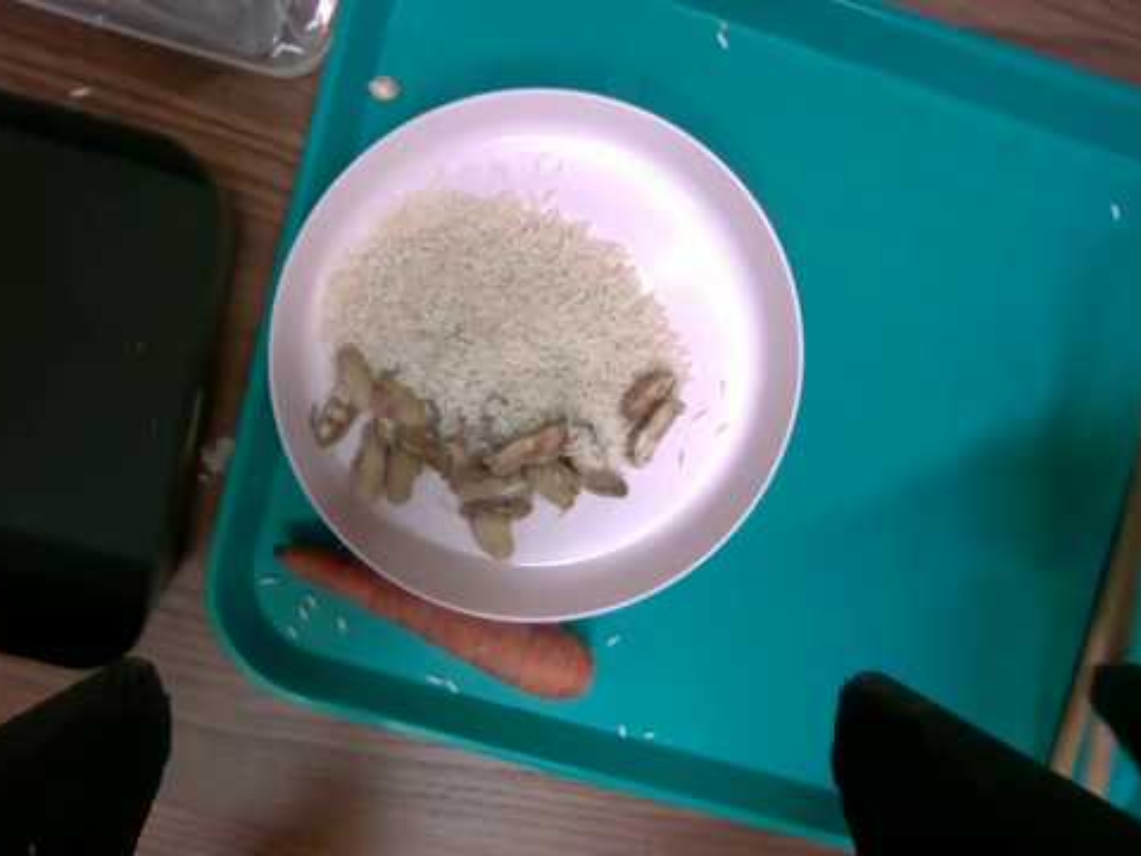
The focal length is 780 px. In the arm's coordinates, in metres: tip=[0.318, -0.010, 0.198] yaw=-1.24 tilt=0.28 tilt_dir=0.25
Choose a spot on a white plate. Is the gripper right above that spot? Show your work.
White plate: pixel (526, 141)
Where the gripper would land: (490, 433)
Offset right in the picture ≈ 0.012 m
Offset up in the picture ≈ 0.103 m
Picture right, in the arm's axes = (cos(yaw), sin(yaw)) = (cos(-1.24), sin(-1.24)) = (0.325, -0.946)
Picture up, in the arm's axes = (-sin(yaw), cos(yaw)) = (0.946, 0.325)
Move = offset right × picture right + offset up × picture up = 0.012 × (0.325, -0.946) + 0.103 × (0.946, 0.325) = (0.101, 0.022) m
New position = tip + move = (0.318, -0.010) + (0.101, 0.022) = (0.419, 0.012) m
Length of the move = √(0.101² + 0.022²) = 0.103 m
Lined up (within 0.02 m)? 0.103 ≥ 0.02, so no
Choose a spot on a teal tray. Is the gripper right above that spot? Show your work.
Teal tray: pixel (985, 189)
Where the gripper would land: (490, 433)
Offset right in the picture ≈ 0.179 m
Offset up in the picture ≈ 0.090 m
Picture right, in the arm's axes = (cos(yaw), sin(yaw)) = (cos(-1.24), sin(-1.24)) = (0.325, -0.946)
Picture up, in the arm's axes = (-sin(yaw), cos(yaw)) = (0.946, 0.325)
Move = offset right × picture right + offset up × picture up = 0.179 × (0.325, -0.946) + 0.090 × (0.946, 0.325) = (0.143, -0.140) m
New position = tip + move = (0.318, -0.010) + (0.143, -0.140) = (0.461, -0.150) m
Length of the move = √(0.143² + (-0.140)²) = 0.200 m
Lined up (within 0.02 m)? 0.200 ≥ 0.02, so no
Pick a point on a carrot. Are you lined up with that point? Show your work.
Carrot: pixel (531, 655)
Where the gripper would land: (490, 433)
Offset right in the picture ≈ 0.016 m
Offset up in the picture ≈ -0.084 m
Picture right, in the arm's axes = (cos(yaw), sin(yaw)) = (cos(-1.24), sin(-1.24)) = (0.325, -0.946)
Picture up, in the arm's axes = (-sin(yaw), cos(yaw)) = (0.946, 0.325)
Move = offset right × picture right + offset up × picture up = 0.016 × (0.325, -0.946) + (-0.084) × (0.946, 0.325) = (-0.074, -0.042) m
New position = tip + move = (0.318, -0.010) + (-0.074, -0.042) = (0.244, -0.052) m
Length of the move = √((-0.074)² + (-0.042)²) = 0.085 m
Lined up (within 0.02 m)? 0.085 ≥ 0.02, so no
